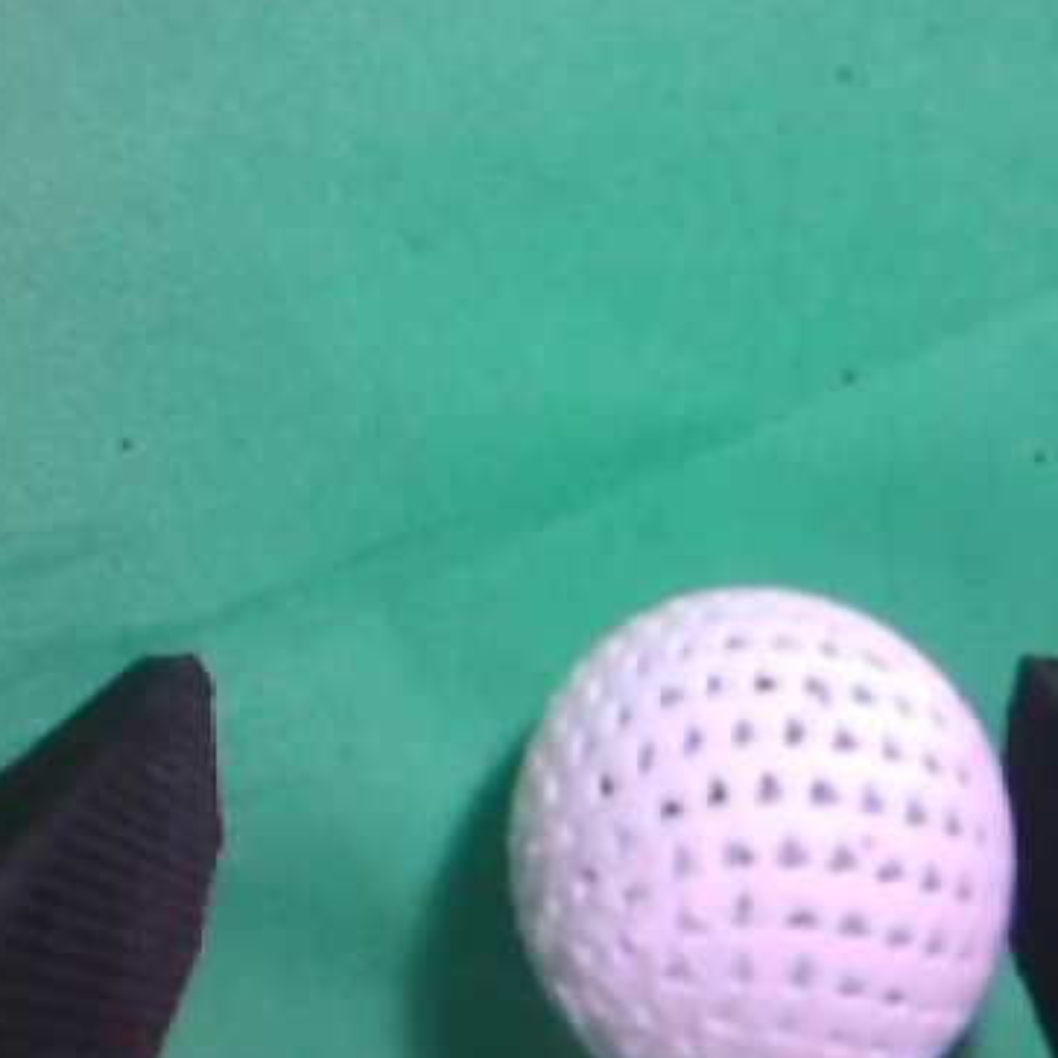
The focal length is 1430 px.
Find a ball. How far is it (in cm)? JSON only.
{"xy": [761, 854], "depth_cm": 9.9}
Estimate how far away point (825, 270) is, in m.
0.138
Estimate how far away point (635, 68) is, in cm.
13.8
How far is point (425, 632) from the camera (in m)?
0.141
